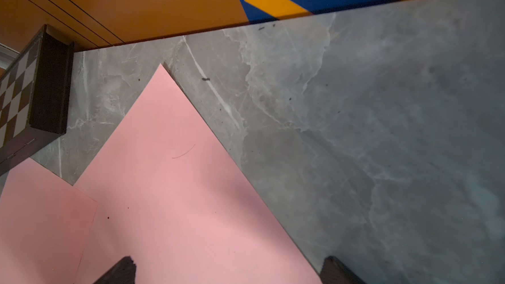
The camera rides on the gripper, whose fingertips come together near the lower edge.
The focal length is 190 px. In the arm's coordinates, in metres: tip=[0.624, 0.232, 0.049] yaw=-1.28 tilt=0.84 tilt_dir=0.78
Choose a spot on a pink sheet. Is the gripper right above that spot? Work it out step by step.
Pink sheet: pixel (226, 275)
Where the gripper would land: (252, 254)
Error right in the picture ~ -0.020 m
Error up in the picture ~ -0.014 m
Picture right, in the arm's axes = (cos(yaw), sin(yaw)) = (cos(-1.28), sin(-1.28)) = (0.287, -0.958)
Picture up, in the arm's axes = (-sin(yaw), cos(yaw)) = (0.958, 0.287)
Move = error right * picture right + error up * picture up = -0.020 * (0.287, -0.958) + (-0.014) * (0.958, 0.287) = (-0.019, 0.015) m
Goal = tip + move = (0.624, 0.232) + (-0.019, 0.015) = (0.605, 0.247) m
Length of the move = sqrt((-0.019)**2 + 0.015**2) = 0.024 m
Lined up (within 0.02 m)? 0.024 >= 0.02, so no
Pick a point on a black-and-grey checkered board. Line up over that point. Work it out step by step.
Black-and-grey checkered board: pixel (15, 93)
Where the gripper would land: (252, 254)
Error right in the picture ~ -0.368 m
Error up in the picture ~ 0.184 m
Picture right, in the arm's axes = (cos(yaw), sin(yaw)) = (cos(-1.28), sin(-1.28)) = (0.287, -0.958)
Picture up, in the arm's axes = (-sin(yaw), cos(yaw)) = (0.958, 0.287)
Move = error right * picture right + error up * picture up = -0.368 * (0.287, -0.958) + 0.184 * (0.958, 0.287) = (0.071, 0.405) m
Goal = tip + move = (0.624, 0.232) + (0.071, 0.405) = (0.695, 0.637) m
Length of the move = sqrt(0.071**2 + 0.405**2) = 0.411 m
Already lined up (within 0.02 m)? 0.411 >= 0.02, so no
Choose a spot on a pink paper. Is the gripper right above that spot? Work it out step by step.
Pink paper: pixel (38, 235)
Where the gripper would land: (252, 254)
Error right in the picture ~ -0.306 m
Error up in the picture ~ -0.010 m (measured parallel to the ground, though from here the point appears above the landing spot)
Picture right, in the arm's axes = (cos(yaw), sin(yaw)) = (cos(-1.28), sin(-1.28)) = (0.287, -0.958)
Picture up, in the arm's axes = (-sin(yaw), cos(yaw)) = (0.958, 0.287)
Move = error right * picture right + error up * picture up = -0.306 * (0.287, -0.958) + (-0.010) * (0.958, 0.287) = (-0.097, 0.290) m
Goal = tip + move = (0.624, 0.232) + (-0.097, 0.290) = (0.527, 0.522) m
Length of the move = sqrt((-0.097)**2 + 0.290**2) = 0.306 m
Lined up (within 0.02 m)? 0.306 >= 0.02, so no
